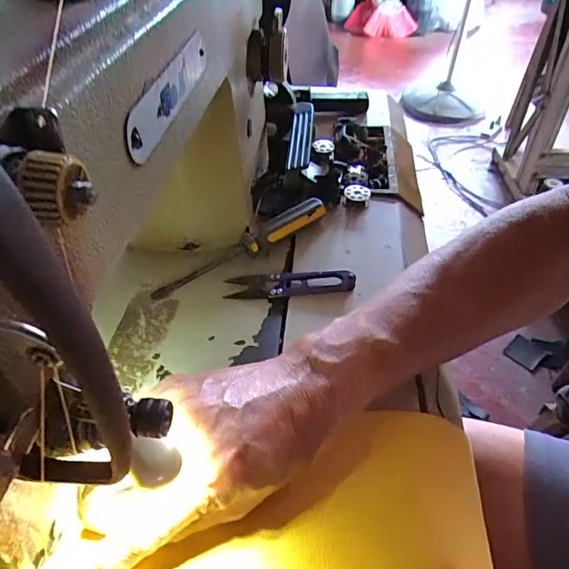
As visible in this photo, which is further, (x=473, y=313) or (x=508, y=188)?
(x=508, y=188)

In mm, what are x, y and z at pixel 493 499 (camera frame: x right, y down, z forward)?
(193, 198, 427)

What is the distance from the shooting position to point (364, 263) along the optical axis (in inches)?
15.23

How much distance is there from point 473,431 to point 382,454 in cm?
22.8

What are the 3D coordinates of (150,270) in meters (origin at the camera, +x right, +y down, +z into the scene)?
(-0.119, -0.012, 0.410)

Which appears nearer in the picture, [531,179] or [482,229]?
[482,229]

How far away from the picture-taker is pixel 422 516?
0.25 m

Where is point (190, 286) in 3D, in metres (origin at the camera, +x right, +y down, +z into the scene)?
(-0.074, 0.002, 0.368)

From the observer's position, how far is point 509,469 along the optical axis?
428mm

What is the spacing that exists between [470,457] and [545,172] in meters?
1.73

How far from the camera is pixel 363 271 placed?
0.37 metres

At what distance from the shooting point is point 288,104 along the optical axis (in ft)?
1.54

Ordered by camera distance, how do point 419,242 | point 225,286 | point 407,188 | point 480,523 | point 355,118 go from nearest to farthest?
point 480,523, point 225,286, point 419,242, point 407,188, point 355,118

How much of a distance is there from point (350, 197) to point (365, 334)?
0.717ft

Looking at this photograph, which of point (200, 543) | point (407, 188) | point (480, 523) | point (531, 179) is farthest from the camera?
point (531, 179)

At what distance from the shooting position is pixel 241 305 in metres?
0.36

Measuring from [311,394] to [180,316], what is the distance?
146mm

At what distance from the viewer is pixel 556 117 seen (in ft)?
5.37

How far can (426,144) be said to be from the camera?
2.13m

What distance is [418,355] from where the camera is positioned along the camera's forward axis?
10.76 inches

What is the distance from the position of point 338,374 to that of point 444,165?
1965mm

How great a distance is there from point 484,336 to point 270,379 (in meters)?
0.15

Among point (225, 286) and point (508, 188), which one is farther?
point (508, 188)
